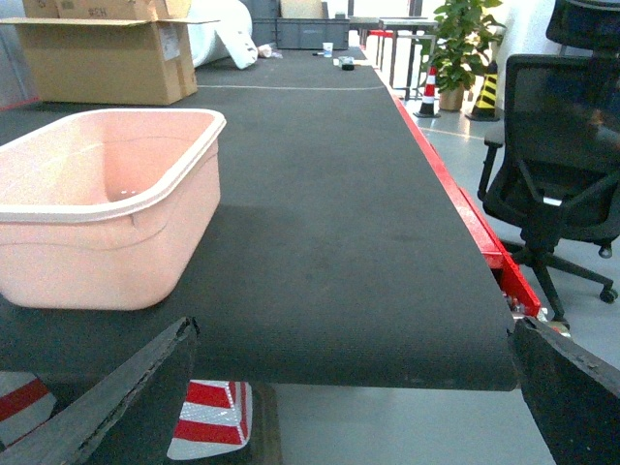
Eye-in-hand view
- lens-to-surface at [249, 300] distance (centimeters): 45.9
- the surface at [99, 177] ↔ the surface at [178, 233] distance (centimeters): 28.2
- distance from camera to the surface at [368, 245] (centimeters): 56.3
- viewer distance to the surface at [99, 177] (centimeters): 62.5
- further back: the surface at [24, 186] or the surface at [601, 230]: surface at [601, 230]
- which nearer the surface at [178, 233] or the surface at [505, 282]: surface at [178, 233]
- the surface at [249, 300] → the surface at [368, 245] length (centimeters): 19.7
